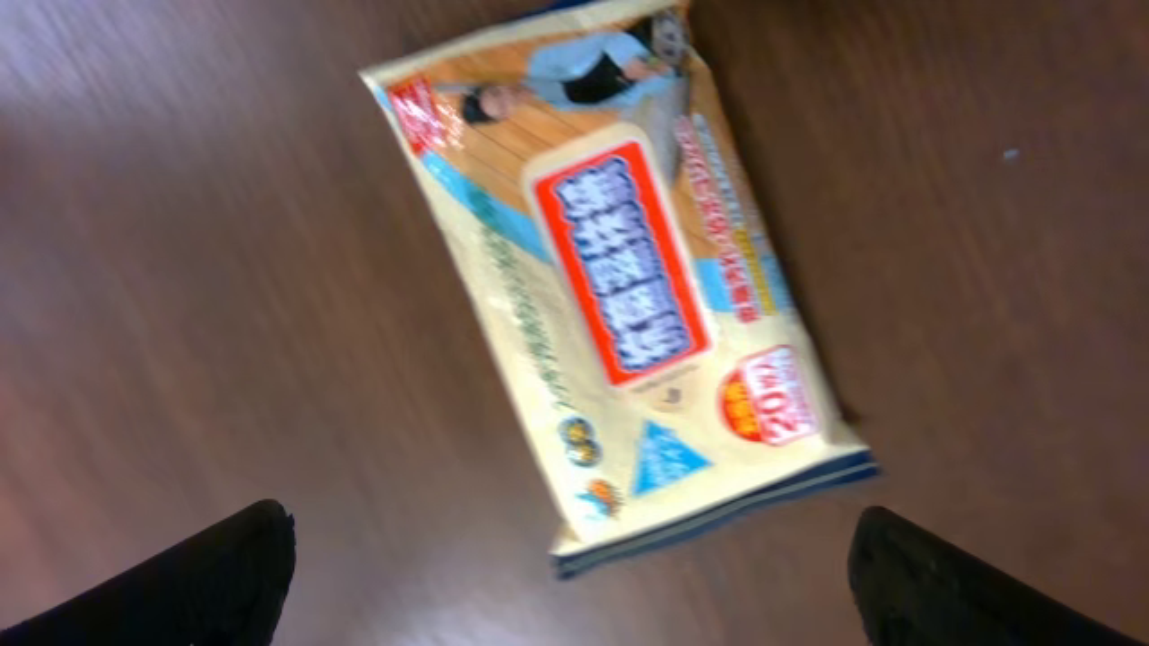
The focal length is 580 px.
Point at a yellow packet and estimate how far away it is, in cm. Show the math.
Pixel: (557, 117)
Edge pixels: (482, 326), (758, 217)
Span in the image = √((758 − 482)² + (326 − 217)²) = 297 px
True span ≈ 11.6 cm
Distance from the camera = focal length × true span ÷ span in the image = 580 × 11.6 ÷ 297 = 22.7 cm
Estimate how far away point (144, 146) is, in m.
0.26
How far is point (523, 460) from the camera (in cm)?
26.0
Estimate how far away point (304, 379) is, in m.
0.26
